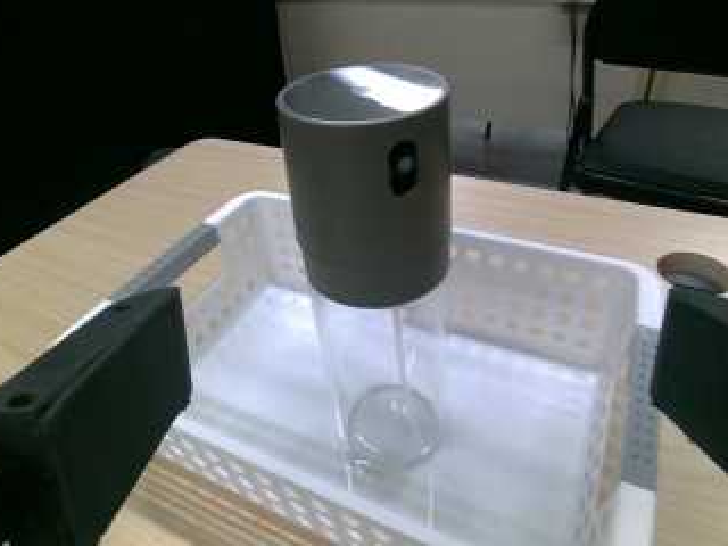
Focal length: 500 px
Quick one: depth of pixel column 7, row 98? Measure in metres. 1.051 m
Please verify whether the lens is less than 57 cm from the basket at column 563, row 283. yes
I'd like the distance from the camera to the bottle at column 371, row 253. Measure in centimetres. 16.4 cm
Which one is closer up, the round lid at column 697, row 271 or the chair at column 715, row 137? the round lid
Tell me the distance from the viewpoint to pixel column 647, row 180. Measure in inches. 35.3 in
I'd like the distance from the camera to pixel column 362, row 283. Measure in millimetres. 172 mm
